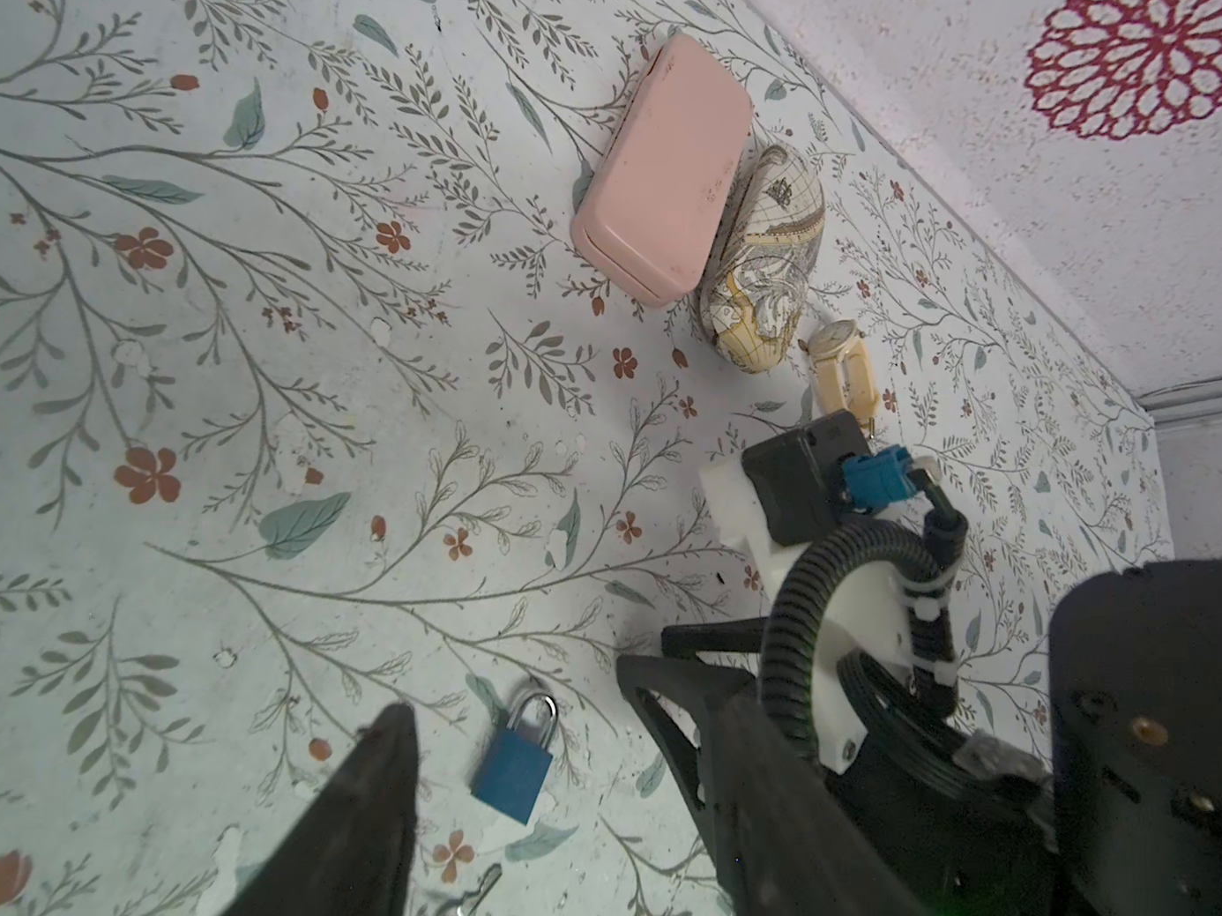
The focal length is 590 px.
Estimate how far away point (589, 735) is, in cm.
25.4
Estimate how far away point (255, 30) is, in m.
0.25
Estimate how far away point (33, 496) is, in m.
0.18
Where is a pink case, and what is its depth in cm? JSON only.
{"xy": [645, 222], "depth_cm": 30.1}
